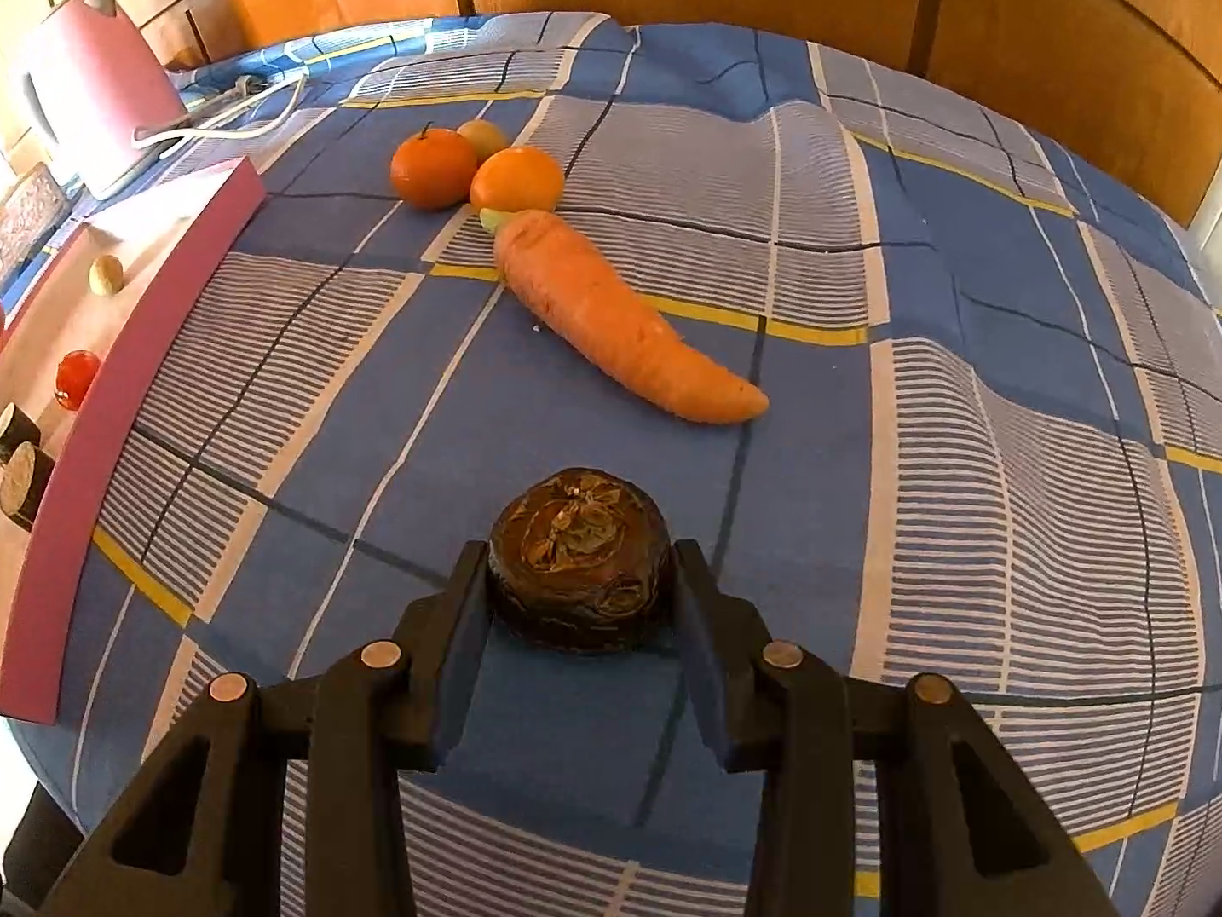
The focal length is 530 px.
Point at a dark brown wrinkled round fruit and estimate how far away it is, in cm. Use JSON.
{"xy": [579, 556], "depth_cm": 10.6}
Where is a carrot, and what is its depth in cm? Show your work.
Pixel: (550, 264)
Opposite edges: (586, 357), (639, 296)
Apparent size = √((639 - 586)² + (357 - 296)²) = 81 px
True size ≈ 2.4 cm
Distance = focal length × true size / apparent size = 530 × 2.4 / 81 = 15.7 cm
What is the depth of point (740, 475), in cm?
13.6
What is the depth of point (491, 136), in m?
0.225
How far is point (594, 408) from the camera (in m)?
0.153
